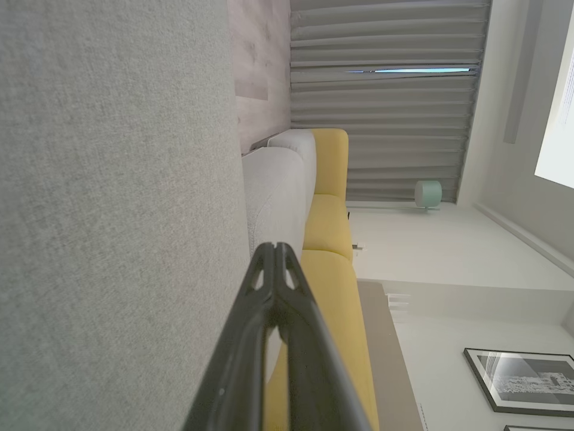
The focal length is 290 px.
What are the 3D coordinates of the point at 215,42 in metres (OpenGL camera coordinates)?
(-0.072, 0.176, -0.296)

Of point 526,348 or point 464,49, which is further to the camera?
point 464,49

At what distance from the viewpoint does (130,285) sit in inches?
6.39

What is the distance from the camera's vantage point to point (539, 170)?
2.661m

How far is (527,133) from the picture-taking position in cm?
286.3

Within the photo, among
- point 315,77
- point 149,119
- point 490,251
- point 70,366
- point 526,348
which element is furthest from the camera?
point 315,77

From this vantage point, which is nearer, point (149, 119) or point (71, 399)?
point (71, 399)

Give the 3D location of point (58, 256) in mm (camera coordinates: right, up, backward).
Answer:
(-98, -18, -118)

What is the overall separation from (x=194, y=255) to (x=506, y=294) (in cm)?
233.6

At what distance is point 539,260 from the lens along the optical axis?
7.498 feet

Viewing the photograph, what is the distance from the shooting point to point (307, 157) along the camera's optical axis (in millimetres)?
1939

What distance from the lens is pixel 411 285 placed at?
1.991 metres

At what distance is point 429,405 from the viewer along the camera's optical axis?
4.698 ft

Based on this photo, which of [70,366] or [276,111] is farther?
[276,111]

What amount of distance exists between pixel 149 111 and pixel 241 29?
1659 millimetres

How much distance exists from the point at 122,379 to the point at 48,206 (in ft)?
0.349

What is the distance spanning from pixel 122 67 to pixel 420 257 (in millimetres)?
2509

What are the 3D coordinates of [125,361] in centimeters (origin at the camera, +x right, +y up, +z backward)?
(-9.3, -8.4, -15.7)

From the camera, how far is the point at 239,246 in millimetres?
369

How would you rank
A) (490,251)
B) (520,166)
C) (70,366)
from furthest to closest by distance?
(520,166)
(490,251)
(70,366)

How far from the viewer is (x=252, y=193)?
733 mm

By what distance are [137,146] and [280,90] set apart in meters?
2.841

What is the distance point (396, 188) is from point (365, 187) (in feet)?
1.209
